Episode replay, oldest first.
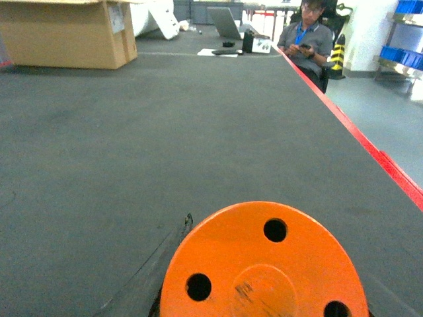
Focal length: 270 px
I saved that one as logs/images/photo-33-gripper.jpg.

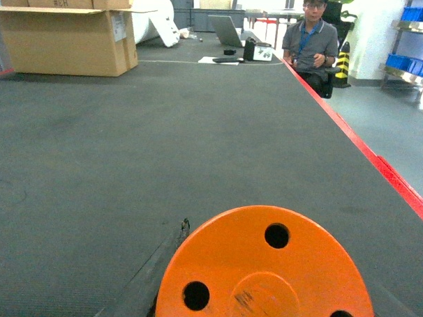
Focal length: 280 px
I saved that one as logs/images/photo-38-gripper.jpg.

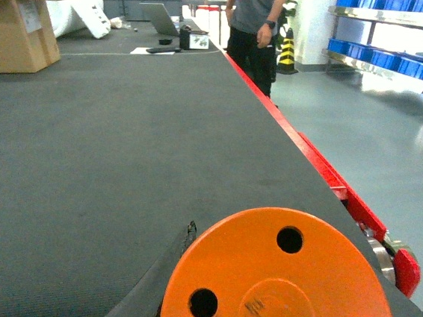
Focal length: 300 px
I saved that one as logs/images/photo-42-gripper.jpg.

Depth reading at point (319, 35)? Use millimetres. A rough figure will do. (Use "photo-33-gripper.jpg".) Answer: 2276 mm.
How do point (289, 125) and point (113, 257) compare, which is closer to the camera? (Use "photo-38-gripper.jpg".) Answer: Point (113, 257).
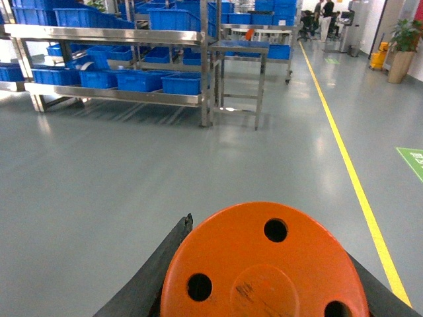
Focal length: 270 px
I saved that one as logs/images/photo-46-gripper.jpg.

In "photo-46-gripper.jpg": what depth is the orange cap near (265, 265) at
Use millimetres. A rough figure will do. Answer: 66 mm.
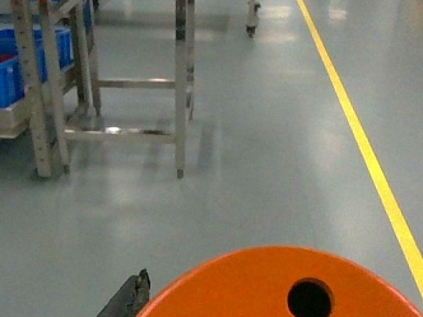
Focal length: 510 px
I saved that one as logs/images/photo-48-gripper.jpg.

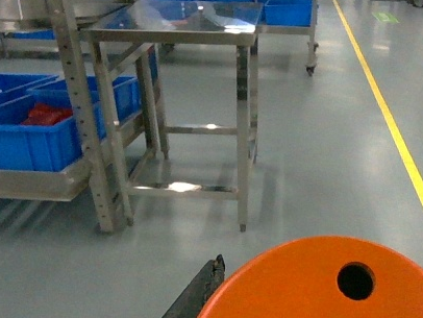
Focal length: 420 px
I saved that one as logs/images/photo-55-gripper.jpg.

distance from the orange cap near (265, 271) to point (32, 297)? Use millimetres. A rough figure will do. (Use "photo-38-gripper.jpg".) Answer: 357 mm.
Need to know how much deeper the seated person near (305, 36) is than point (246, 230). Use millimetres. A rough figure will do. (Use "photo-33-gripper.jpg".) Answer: 2246 mm.
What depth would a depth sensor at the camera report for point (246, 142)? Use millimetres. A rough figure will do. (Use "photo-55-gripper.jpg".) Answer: 1486 mm.
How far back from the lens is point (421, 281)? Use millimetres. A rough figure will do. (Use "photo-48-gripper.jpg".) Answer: 1583 mm.
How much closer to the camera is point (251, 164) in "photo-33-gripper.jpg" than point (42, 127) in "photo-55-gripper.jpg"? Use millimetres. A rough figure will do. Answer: 880 mm.
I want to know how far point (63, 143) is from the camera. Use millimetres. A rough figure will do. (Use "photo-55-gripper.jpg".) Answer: 1463 mm.
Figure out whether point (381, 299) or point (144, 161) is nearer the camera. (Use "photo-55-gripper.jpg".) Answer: Point (381, 299).
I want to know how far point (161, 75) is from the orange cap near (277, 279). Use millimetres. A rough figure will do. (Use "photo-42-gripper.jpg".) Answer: 1148 mm.
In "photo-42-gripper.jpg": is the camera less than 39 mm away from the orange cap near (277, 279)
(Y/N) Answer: N.
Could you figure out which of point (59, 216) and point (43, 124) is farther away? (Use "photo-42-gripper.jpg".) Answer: Point (43, 124).
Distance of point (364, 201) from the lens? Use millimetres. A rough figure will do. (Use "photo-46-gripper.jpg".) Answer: 1739 mm.
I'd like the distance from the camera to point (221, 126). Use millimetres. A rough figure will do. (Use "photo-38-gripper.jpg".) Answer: 756 mm.
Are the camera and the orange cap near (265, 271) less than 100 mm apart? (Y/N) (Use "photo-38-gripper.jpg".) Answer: Y.
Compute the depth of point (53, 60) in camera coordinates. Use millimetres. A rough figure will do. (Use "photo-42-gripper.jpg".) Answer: 1311 mm.
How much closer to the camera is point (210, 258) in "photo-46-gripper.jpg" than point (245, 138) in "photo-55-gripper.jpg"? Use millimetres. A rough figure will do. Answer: 1414 mm.
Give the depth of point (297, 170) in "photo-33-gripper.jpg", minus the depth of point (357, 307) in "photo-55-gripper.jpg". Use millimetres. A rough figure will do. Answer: 448 mm.
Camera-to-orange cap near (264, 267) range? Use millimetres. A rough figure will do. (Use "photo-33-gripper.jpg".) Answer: 67 mm.
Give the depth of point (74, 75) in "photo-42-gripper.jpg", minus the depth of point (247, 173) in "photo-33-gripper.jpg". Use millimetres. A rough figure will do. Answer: 644 mm.
